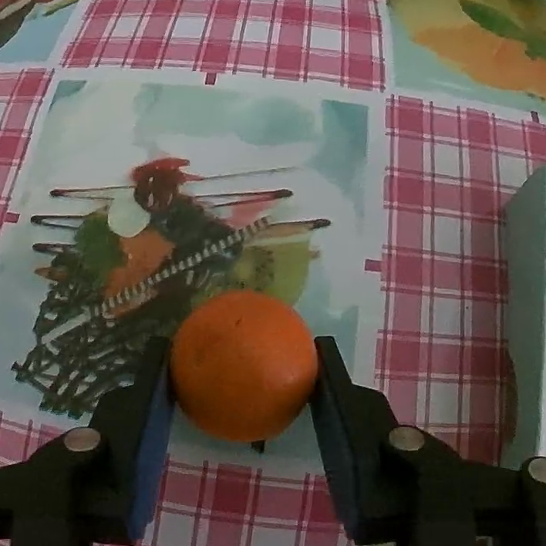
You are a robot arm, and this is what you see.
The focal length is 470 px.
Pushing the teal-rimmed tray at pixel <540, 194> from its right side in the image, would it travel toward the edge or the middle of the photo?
the middle
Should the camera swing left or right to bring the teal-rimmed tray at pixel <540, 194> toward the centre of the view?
right
